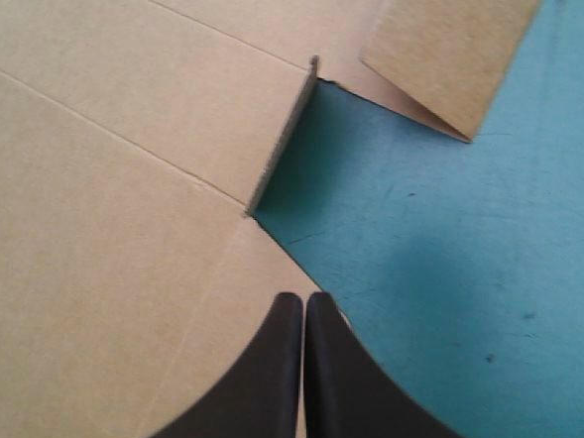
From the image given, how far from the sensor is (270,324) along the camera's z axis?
3.98 inches

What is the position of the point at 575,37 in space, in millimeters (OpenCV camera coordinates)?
(161, -103, 275)

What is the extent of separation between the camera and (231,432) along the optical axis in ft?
0.22

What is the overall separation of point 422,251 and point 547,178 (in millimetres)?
80

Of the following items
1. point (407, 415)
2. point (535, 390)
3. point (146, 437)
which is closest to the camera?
point (407, 415)

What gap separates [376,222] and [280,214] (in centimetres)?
6.2

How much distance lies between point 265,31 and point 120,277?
0.20 metres

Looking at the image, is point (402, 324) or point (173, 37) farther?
point (173, 37)

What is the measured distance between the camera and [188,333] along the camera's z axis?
0.33m

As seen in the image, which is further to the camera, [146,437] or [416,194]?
[146,437]

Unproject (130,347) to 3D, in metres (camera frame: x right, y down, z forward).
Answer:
(-0.111, 0.088, 0.344)

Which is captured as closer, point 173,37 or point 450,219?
point 450,219

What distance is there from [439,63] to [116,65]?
22.8cm

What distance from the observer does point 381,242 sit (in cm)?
30.0

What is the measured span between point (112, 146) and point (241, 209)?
0.360 ft

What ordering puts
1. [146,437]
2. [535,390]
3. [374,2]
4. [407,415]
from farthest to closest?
[146,437]
[374,2]
[535,390]
[407,415]

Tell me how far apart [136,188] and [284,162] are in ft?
0.36

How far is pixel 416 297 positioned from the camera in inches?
11.57

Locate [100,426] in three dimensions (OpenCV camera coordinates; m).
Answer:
(-0.132, 0.143, 0.349)

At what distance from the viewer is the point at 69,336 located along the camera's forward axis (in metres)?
0.36

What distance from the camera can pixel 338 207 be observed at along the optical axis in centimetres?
30.8

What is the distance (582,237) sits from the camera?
271 millimetres

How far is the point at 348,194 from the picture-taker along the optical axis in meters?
0.31
